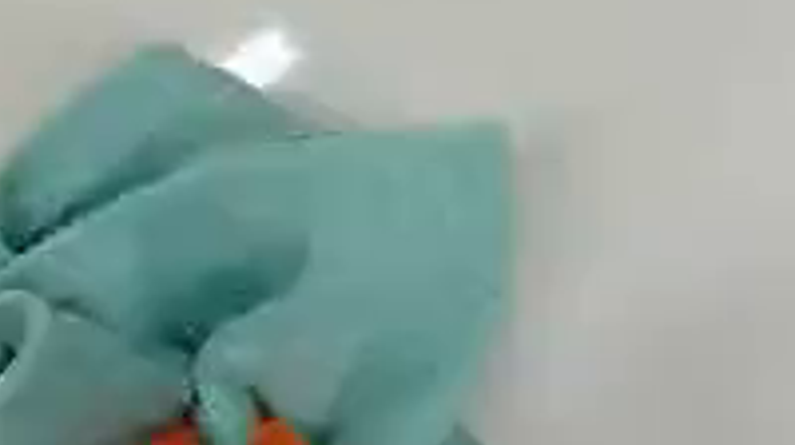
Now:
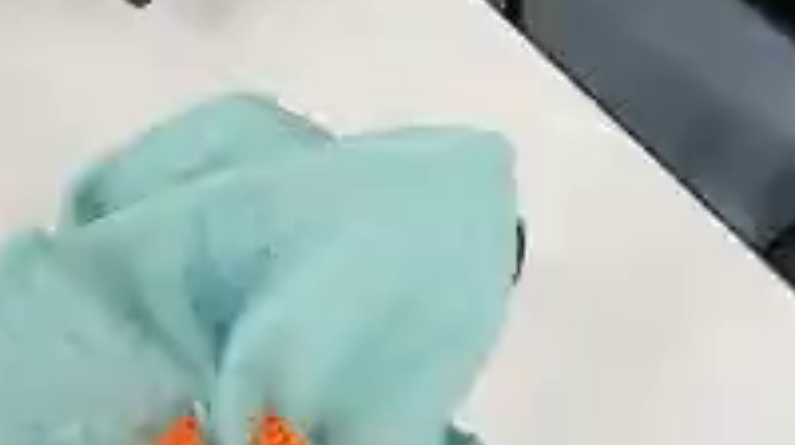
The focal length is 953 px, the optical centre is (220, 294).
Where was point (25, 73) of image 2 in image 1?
out of view
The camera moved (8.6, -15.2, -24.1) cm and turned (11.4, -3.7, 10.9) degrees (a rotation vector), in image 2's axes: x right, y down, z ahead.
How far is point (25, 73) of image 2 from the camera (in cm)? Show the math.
Match in image 1: out of view, so can't triangulate
Depth ≈ 49.0 cm
